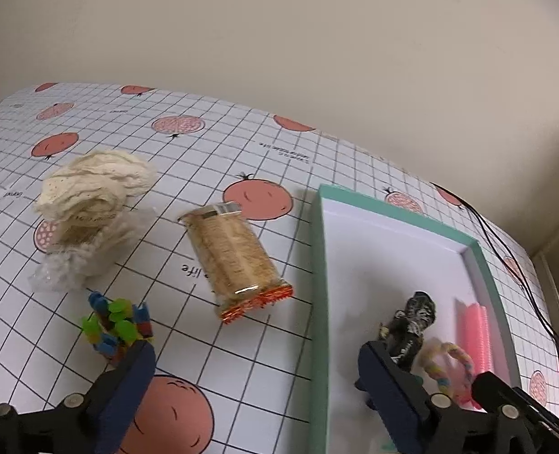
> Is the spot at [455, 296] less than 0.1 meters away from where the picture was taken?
no
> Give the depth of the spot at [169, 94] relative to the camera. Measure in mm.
424 millimeters
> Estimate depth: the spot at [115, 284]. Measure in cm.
17.6 centimeters
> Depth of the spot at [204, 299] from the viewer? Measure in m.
0.189 meters
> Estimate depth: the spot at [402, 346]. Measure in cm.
16.6 centimeters
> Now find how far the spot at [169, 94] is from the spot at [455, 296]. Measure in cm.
51.9 centimeters
